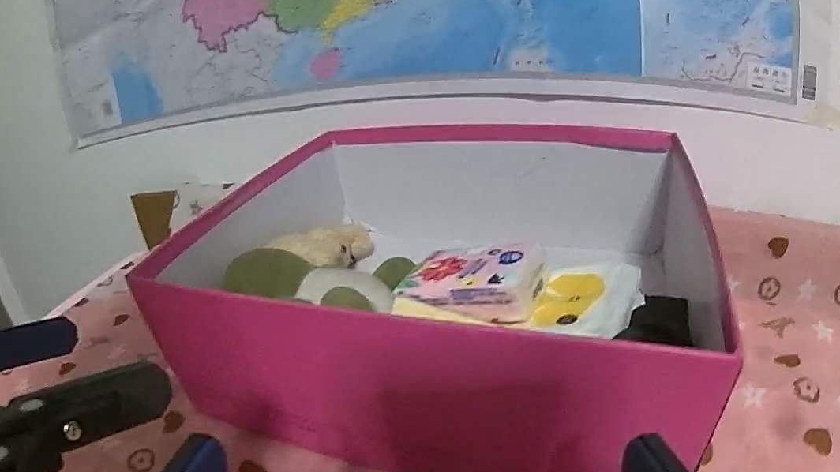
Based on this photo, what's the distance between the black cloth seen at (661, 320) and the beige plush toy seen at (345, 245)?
244 mm
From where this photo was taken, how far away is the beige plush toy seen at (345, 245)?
372 mm
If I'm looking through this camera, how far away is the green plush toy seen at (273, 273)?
282 mm
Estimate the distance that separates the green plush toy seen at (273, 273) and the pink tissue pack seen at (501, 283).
136 mm
